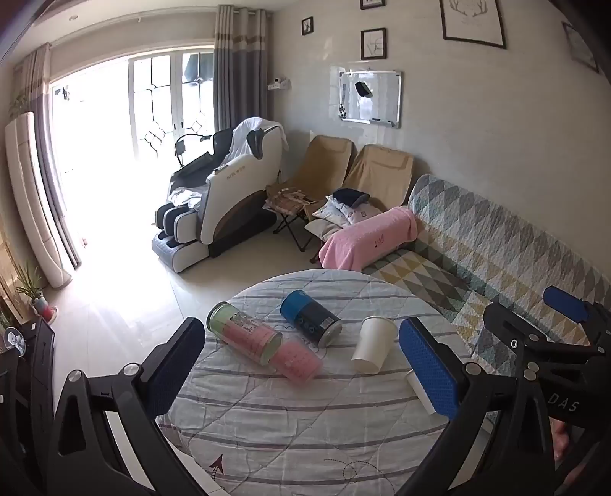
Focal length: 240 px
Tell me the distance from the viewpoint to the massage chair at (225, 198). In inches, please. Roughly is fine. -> 66 in
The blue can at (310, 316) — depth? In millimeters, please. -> 412 mm
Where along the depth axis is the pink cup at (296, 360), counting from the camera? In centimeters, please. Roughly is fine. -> 34 cm
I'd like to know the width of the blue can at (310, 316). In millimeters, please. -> 66 mm
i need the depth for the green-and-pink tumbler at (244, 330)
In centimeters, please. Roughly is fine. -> 37 cm
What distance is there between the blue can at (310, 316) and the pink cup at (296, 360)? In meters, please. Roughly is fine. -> 0.09 m
